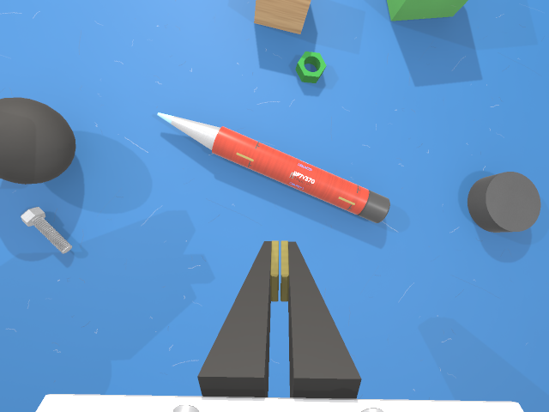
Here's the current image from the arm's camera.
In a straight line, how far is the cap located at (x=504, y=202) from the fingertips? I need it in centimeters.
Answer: 16.5 centimeters
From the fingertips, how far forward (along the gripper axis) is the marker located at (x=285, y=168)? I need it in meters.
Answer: 0.079 meters
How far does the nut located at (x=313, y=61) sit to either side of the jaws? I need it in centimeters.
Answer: right: 2.1 centimeters
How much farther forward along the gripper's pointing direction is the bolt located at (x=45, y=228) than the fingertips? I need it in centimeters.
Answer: 5.0 centimeters
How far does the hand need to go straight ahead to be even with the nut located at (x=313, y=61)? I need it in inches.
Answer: 5.4 inches
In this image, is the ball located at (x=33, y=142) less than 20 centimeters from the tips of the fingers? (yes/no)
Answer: yes
